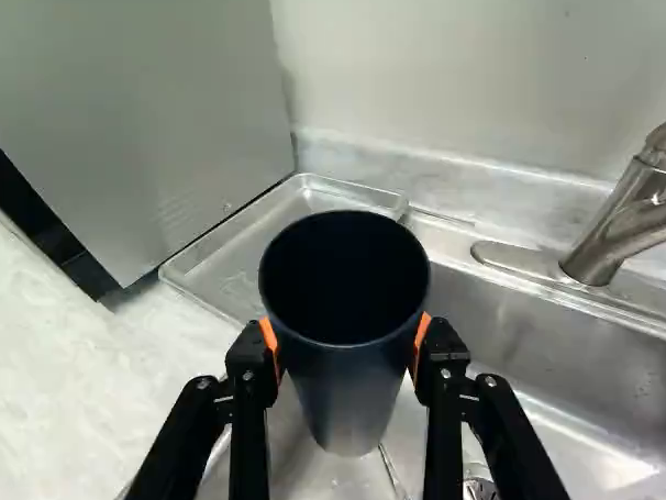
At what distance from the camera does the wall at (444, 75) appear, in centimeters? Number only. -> 36.9
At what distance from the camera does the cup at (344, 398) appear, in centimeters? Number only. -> 11.7
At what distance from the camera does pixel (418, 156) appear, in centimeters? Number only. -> 43.0
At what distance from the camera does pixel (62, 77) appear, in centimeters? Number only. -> 22.3
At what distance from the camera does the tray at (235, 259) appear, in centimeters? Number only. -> 39.2
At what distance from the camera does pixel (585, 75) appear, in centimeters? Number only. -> 29.3
